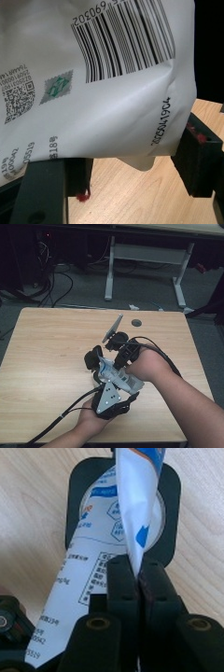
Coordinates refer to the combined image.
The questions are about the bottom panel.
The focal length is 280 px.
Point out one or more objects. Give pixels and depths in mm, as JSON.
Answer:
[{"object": "bag", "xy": [138, 496], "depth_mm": 99}]

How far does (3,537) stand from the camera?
27.0 centimetres

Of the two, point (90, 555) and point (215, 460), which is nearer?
point (90, 555)

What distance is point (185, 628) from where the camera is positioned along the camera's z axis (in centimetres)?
7.2

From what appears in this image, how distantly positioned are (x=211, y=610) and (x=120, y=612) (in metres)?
0.22

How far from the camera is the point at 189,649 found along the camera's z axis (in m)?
0.07

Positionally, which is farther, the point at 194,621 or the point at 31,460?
the point at 31,460

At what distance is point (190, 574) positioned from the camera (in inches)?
10.67

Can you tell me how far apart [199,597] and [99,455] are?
0.16 metres

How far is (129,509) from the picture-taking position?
9.9 centimetres

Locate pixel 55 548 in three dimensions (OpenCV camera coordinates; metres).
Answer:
(-0.054, -0.010, 0.270)

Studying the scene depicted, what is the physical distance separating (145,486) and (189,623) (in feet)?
0.17

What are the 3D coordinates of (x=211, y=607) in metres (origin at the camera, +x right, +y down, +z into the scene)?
(0.096, 0.046, 0.273)

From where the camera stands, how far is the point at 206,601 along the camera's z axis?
0.894ft

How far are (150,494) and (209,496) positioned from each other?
0.18 meters

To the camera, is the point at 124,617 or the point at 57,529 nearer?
the point at 124,617

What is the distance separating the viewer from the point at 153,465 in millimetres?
104

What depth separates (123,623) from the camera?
0.261 feet
